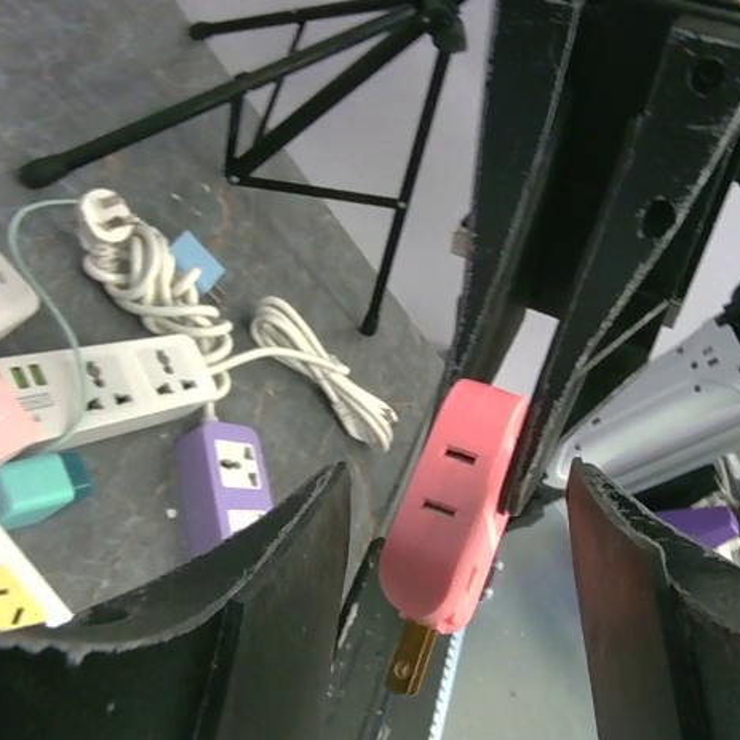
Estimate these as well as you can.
The white power strip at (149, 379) sits toward which compass direction, west or east, if this photo was taken with the camera level and looking north?
Answer: West.
Where should a robot be, right or left of the white power strip, to push it away from the side edge of the picture it's nearest?
Answer: Left.
If the gripper must move toward the teal charger, should it shift right or left in the camera image?
Answer: Left.
